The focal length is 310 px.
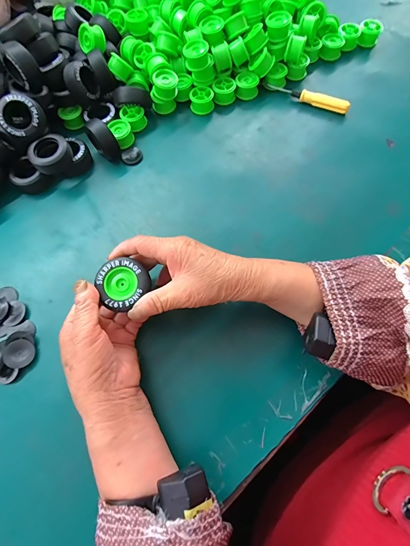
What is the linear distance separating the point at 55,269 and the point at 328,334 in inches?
11.79

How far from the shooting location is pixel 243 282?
0.266 metres

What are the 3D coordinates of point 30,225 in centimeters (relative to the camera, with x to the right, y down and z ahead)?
(-21.8, -5.9, 38.3)

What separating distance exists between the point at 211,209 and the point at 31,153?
0.226 m

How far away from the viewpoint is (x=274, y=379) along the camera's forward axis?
303 millimetres

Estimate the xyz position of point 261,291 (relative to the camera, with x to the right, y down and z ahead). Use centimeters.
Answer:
(5.0, 1.7, 27.1)

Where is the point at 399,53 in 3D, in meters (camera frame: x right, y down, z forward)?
(0.305, -0.343, 0.478)

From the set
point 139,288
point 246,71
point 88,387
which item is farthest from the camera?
point 246,71

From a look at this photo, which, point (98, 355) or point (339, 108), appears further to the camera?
point (339, 108)

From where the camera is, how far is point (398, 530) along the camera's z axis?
173mm

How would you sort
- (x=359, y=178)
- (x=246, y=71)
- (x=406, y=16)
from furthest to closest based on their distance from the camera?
1. (x=406, y=16)
2. (x=246, y=71)
3. (x=359, y=178)

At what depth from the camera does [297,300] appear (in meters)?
0.272

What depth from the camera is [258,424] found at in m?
0.286

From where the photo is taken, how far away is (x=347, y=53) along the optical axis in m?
0.481

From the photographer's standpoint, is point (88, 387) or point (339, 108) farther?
point (339, 108)

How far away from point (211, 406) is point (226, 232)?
0.193 m

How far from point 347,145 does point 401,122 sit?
83 mm

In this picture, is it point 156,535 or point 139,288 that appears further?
point 139,288

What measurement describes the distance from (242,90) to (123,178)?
21.8 cm

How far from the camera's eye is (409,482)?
0.186 metres

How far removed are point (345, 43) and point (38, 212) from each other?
51.1 cm

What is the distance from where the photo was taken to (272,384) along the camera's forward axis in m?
0.301

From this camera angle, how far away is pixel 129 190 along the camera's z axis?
15.68 inches
